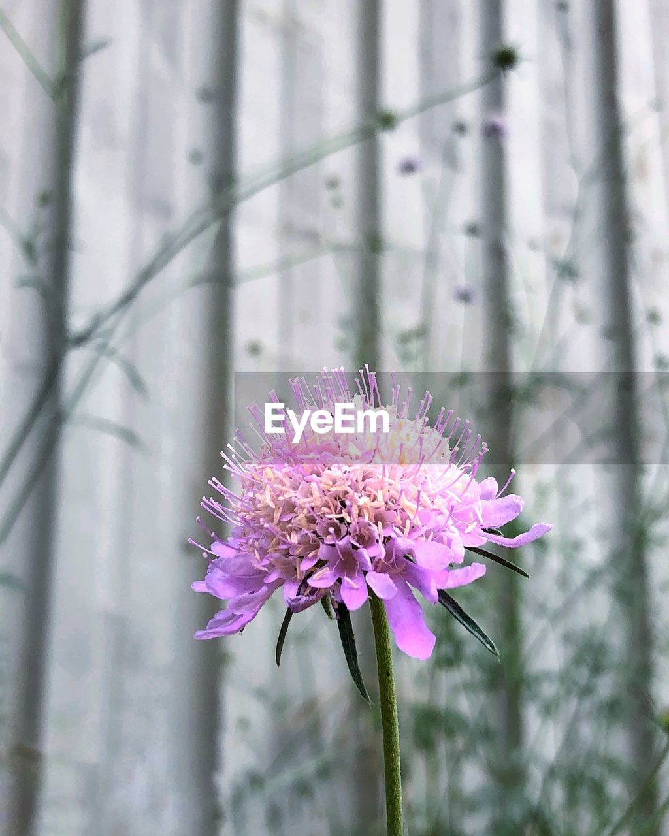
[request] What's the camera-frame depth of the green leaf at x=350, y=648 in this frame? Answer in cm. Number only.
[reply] 14.7
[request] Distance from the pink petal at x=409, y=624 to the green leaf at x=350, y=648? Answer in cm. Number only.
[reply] 0.8
